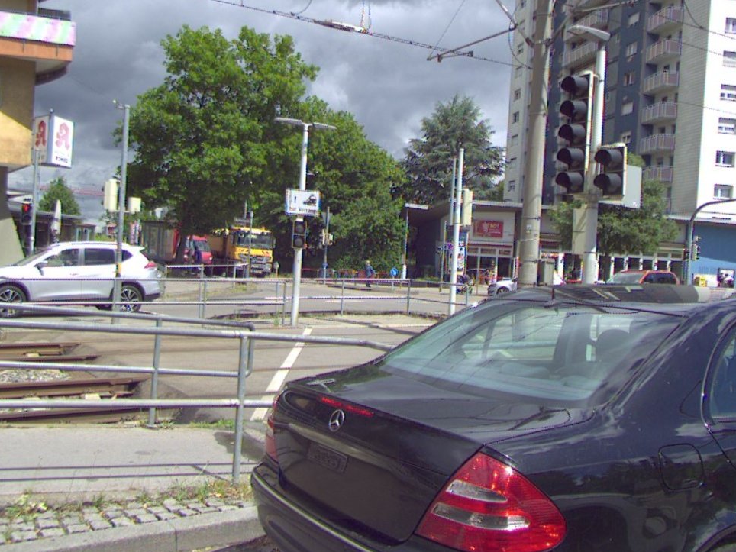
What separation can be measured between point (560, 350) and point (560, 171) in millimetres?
4927

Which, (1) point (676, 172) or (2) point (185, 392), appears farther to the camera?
(1) point (676, 172)

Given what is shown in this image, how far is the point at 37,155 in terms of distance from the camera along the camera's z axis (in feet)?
75.8

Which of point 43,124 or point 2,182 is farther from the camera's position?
point 2,182

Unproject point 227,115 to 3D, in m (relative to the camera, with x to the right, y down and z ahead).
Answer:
(-5.75, -6.22, 29.90)

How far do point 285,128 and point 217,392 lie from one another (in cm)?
2520

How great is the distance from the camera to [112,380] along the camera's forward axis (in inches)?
340

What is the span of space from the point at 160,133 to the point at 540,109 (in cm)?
1977

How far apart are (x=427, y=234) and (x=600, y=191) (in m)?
56.3

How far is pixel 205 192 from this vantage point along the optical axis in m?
29.9

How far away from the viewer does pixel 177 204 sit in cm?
3140

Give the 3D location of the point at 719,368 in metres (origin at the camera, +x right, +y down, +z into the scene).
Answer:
(1.59, 0.40, 3.61)

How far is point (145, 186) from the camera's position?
97.7 feet

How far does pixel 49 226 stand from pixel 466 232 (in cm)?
3184

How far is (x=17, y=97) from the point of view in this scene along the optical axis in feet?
76.9

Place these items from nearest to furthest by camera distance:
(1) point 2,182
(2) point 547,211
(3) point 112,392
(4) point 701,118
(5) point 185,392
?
(5) point 185,392 → (3) point 112,392 → (1) point 2,182 → (2) point 547,211 → (4) point 701,118

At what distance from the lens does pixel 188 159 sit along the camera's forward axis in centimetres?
3025

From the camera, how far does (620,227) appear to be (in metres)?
50.7

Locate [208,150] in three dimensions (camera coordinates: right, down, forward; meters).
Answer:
(-6.44, -4.81, 29.58)

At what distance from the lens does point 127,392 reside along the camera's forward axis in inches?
339

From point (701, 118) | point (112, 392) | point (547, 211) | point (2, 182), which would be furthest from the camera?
point (701, 118)

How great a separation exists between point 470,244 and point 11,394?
181 ft

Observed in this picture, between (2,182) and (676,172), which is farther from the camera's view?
(676,172)
